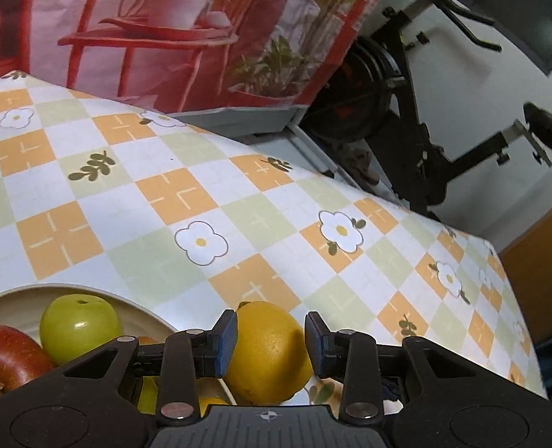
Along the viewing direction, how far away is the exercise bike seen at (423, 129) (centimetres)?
About 92 cm
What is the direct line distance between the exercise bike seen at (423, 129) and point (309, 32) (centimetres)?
About 48 cm
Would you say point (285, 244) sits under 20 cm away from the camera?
No
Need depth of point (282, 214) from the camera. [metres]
About 0.31 m
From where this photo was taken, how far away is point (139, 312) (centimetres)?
About 16 cm
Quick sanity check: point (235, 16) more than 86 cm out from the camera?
No
